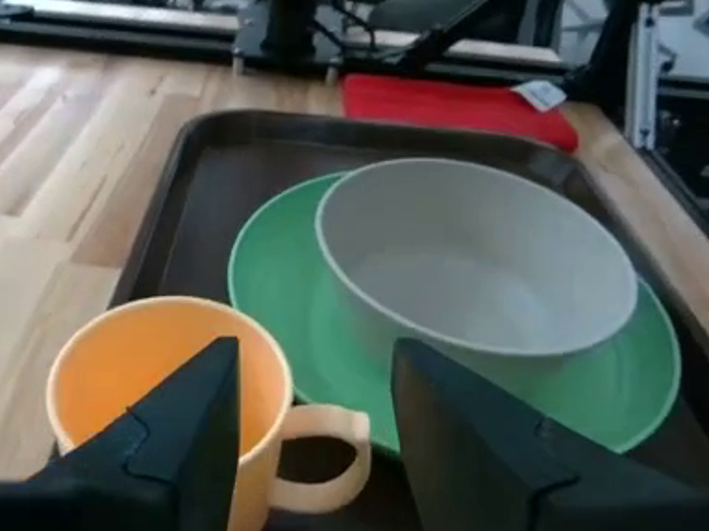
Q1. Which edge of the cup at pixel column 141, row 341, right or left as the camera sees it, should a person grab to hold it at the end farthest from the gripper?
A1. left

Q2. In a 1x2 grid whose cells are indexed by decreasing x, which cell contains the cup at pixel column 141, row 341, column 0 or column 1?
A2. column 1

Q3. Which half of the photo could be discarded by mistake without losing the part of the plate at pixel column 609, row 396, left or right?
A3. left

